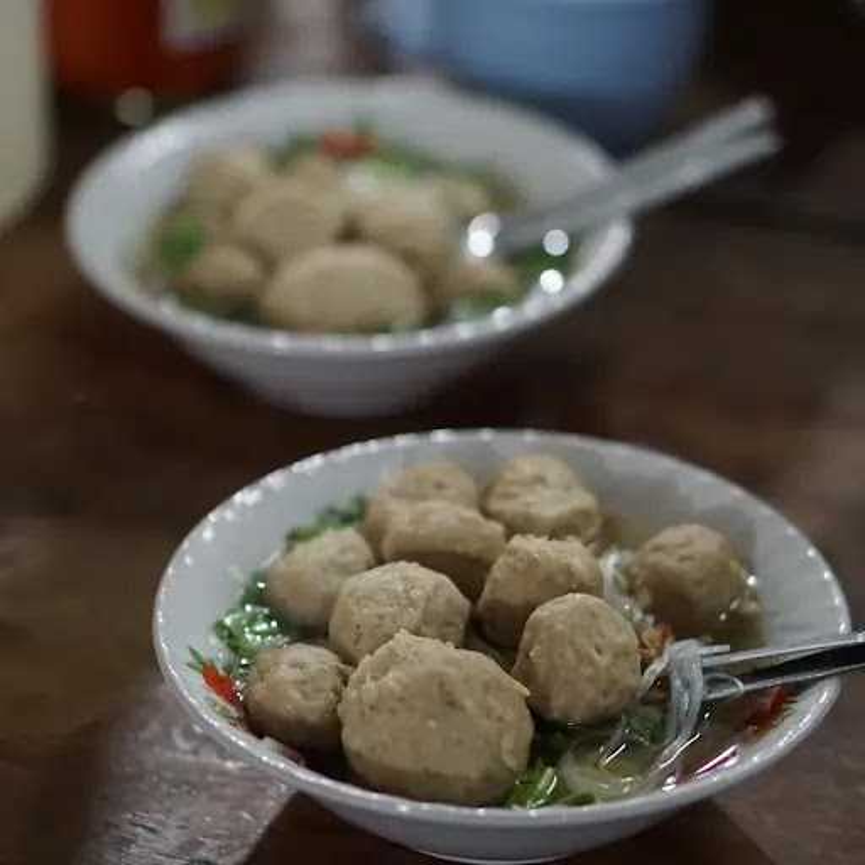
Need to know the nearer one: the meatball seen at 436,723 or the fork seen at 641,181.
the meatball
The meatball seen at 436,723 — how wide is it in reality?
4.4 cm
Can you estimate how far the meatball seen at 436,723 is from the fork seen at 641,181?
32.0 cm
